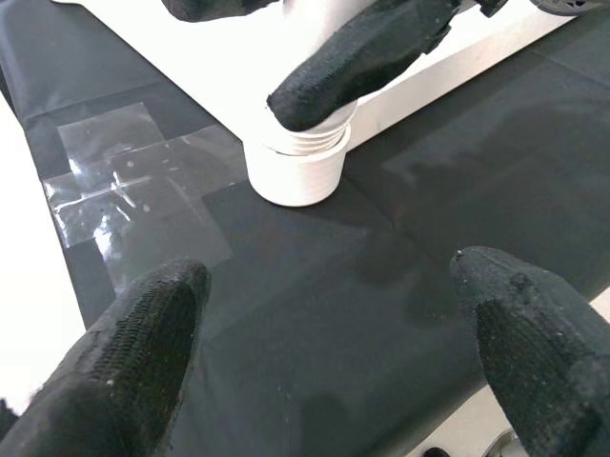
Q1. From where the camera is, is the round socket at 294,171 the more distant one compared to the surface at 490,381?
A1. yep

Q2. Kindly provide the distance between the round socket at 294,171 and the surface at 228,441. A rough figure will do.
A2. 127 mm

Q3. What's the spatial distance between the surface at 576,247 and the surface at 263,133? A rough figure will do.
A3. 191 mm

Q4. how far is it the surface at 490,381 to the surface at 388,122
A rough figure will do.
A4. 217 mm

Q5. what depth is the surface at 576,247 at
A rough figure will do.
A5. 226 mm

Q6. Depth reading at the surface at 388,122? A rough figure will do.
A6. 271 mm

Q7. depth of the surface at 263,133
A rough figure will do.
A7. 188 mm

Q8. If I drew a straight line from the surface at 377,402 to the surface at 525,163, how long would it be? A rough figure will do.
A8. 195 mm

